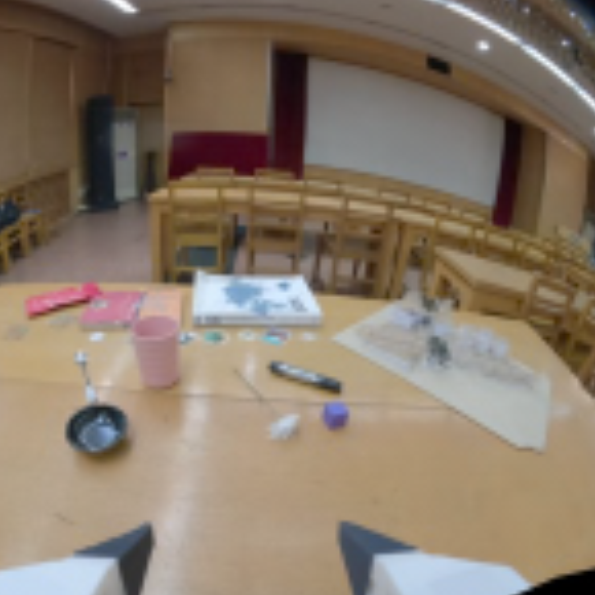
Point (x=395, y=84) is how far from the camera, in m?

5.835 meters

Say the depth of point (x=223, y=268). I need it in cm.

277.0 centimeters

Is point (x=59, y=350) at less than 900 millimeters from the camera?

yes

